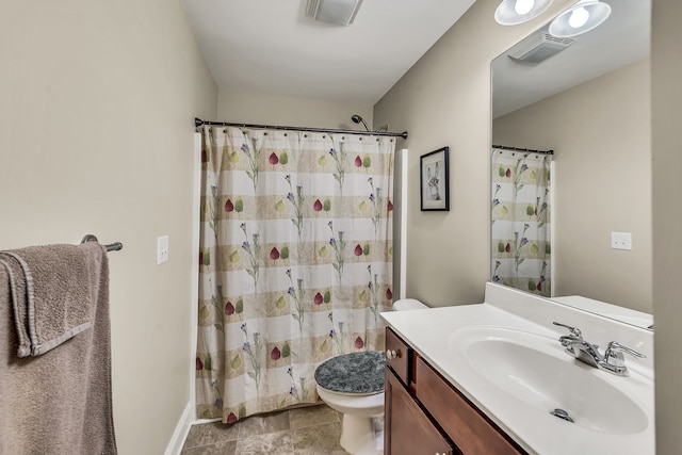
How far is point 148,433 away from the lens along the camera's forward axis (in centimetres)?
118

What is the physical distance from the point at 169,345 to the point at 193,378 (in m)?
0.48

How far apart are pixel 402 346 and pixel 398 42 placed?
171 cm

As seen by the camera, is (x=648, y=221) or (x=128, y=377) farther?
(x=128, y=377)

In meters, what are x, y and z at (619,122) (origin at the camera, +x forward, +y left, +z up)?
(0.87, -0.86, 0.32)

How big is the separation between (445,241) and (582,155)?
77 cm

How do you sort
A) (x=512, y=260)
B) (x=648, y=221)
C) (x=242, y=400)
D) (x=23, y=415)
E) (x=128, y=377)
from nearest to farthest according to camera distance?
1. (x=23, y=415)
2. (x=648, y=221)
3. (x=128, y=377)
4. (x=512, y=260)
5. (x=242, y=400)

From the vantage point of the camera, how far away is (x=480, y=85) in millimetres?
1365

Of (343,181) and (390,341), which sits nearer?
(390,341)

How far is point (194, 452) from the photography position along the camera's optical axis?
154 centimetres

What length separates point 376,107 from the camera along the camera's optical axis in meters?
2.64

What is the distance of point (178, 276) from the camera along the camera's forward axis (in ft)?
4.87

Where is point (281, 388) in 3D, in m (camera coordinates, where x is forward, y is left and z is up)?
(1.85, 0.39, -1.06)

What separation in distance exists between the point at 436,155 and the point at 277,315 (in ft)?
4.65

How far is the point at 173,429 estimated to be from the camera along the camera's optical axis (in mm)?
1465

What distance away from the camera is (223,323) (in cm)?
177

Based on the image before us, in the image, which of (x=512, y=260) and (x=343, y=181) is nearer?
(x=512, y=260)

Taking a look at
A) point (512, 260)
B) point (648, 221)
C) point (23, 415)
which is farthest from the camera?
point (512, 260)

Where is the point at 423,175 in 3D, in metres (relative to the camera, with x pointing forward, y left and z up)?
(1.82, -0.53, 0.34)

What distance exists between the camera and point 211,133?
1743 millimetres

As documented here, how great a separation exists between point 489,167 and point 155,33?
5.03ft

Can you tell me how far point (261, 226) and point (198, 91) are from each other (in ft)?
3.08

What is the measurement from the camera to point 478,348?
3.18 ft
